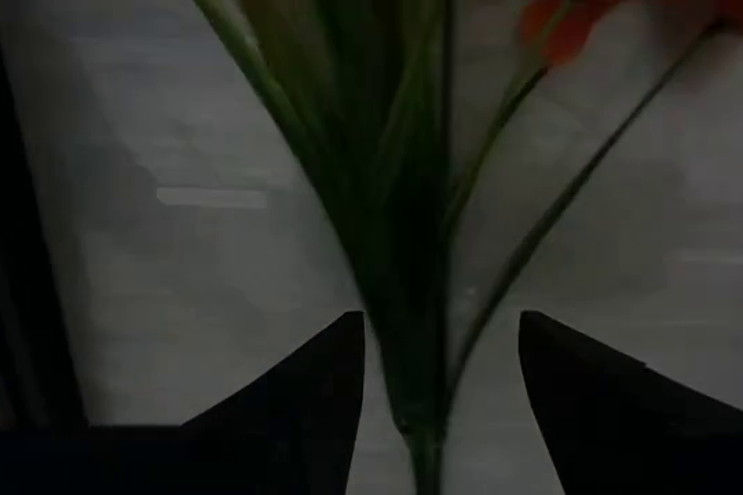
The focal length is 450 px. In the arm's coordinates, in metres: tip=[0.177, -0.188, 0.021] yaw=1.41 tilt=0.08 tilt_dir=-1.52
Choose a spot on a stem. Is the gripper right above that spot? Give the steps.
Stem: at (523, 253)
Spot straight below the gripper: (443, 283)
Offset right in the image ≈ 0.023 m
Offset up in the image ≈ 0.009 m
Image right, in the arm's axes = (cos(yaw), sin(yaw)) = (cos(1.41), sin(1.41)) = (0.160, 0.987)
Image up, in the arm's axes = (-sin(yaw), cos(yaw)) = (-0.987, 0.160)
Move = offset right × image right + offset up × image up = 0.023 × (0.160, 0.987) + 0.009 × (-0.987, 0.160) = (-0.005, 0.024) m
Goal = tip + move = (0.177, -0.188) + (-0.005, 0.024) = (0.172, -0.164) m
Length of the move = √((-0.005)² + 0.024²) = 0.025 m
Lined up (within 0.02 m)? 0.025 ≥ 0.02, so no
